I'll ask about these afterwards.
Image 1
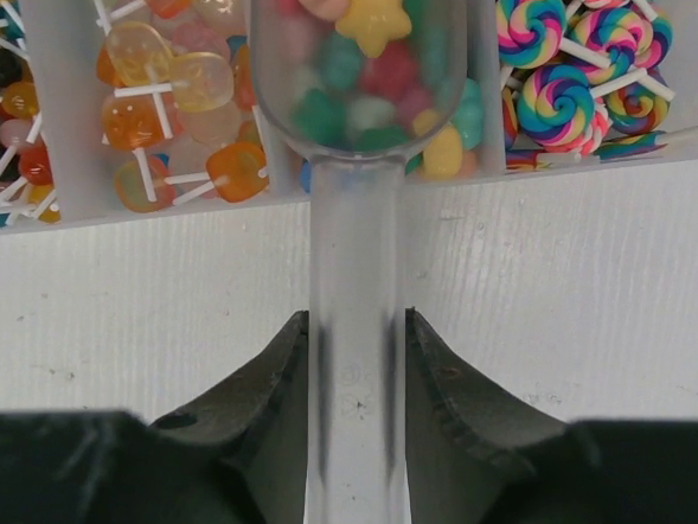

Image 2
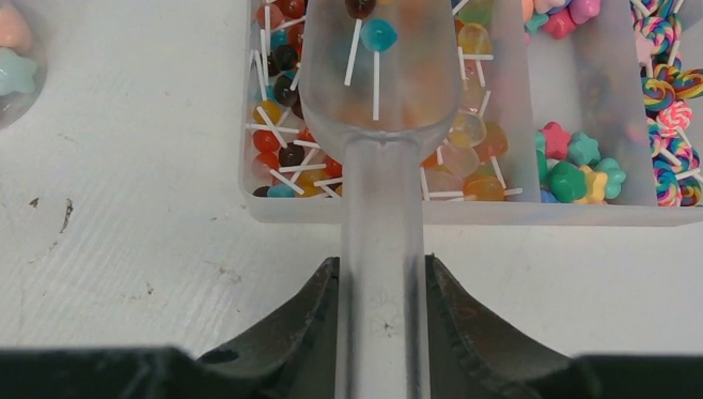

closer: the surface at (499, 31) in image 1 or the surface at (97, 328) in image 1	the surface at (499, 31) in image 1
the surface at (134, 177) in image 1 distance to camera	19.5 centimeters
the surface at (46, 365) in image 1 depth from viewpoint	24.2 centimeters
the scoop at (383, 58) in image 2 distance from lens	15.5 centimeters
